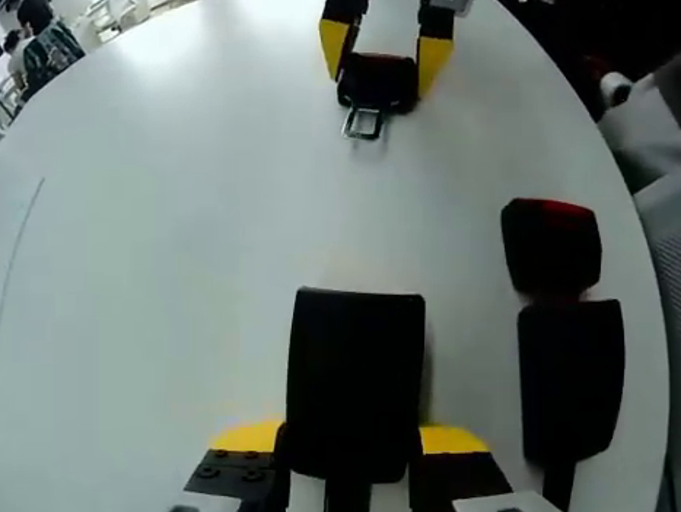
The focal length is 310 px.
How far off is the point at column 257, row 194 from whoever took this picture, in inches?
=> About 6.8 in
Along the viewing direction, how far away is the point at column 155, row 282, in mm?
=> About 155 mm
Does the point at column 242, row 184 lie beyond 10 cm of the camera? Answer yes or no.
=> Yes
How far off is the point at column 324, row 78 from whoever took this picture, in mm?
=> About 211 mm
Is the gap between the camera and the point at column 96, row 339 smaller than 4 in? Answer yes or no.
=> No
